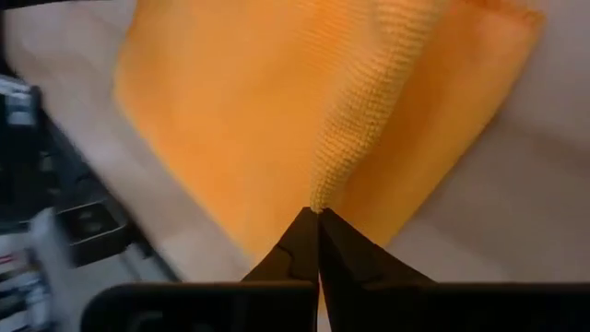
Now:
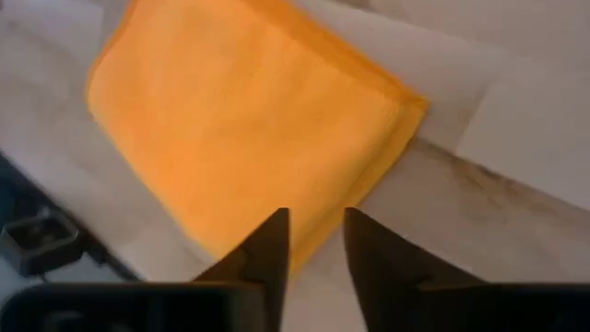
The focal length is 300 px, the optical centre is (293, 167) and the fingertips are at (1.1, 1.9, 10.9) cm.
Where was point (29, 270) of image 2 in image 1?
[77, 260]
